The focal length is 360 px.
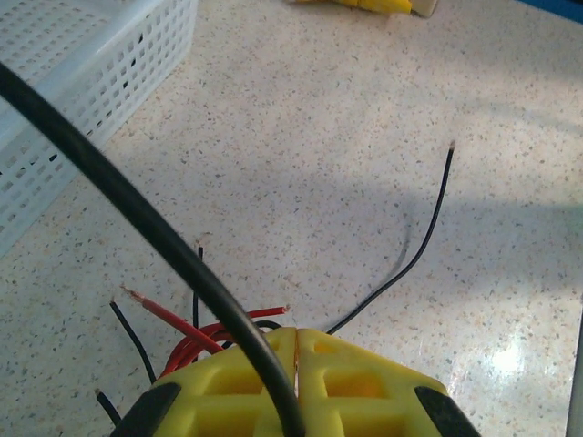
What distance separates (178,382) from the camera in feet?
0.211

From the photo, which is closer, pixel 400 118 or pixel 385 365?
pixel 385 365

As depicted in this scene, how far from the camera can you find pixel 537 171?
308mm

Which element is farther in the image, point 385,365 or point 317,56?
point 317,56

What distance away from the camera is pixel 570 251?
275 millimetres

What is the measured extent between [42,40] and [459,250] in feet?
1.341

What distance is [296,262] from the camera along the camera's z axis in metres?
0.256

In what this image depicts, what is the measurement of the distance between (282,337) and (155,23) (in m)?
0.249

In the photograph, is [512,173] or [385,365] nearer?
[385,365]

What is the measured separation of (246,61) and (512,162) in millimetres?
261

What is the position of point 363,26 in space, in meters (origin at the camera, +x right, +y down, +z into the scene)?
(0.078, -0.205, 0.377)

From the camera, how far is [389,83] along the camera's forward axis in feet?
1.122

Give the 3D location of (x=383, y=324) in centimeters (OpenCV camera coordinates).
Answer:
(6.2, 7.2, 24.0)

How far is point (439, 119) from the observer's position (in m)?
0.326

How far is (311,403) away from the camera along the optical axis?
58mm

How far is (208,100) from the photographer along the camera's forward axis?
31.6cm

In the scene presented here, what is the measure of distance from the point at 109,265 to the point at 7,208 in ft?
0.231
